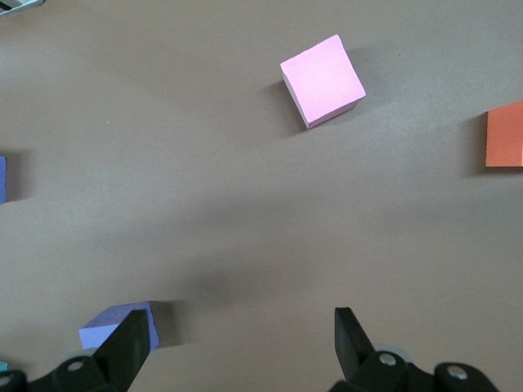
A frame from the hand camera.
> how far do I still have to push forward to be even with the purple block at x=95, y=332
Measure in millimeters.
180 millimeters.
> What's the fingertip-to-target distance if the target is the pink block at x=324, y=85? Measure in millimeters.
222 millimeters.
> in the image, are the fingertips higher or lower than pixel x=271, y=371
Higher.
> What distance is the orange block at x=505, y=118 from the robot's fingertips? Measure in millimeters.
311 millimeters.
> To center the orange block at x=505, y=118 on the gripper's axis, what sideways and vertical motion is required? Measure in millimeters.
Right: 245 millimeters, up: 119 millimeters.
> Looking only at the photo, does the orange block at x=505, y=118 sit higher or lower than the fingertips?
Higher.
